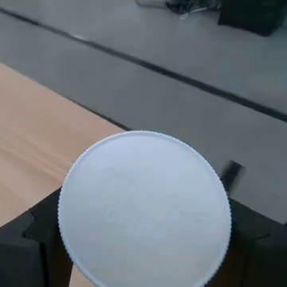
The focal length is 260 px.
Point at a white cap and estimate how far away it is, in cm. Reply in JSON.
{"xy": [144, 209], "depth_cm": 6.6}
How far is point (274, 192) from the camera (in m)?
1.264
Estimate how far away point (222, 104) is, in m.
1.659
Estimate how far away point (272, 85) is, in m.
1.758
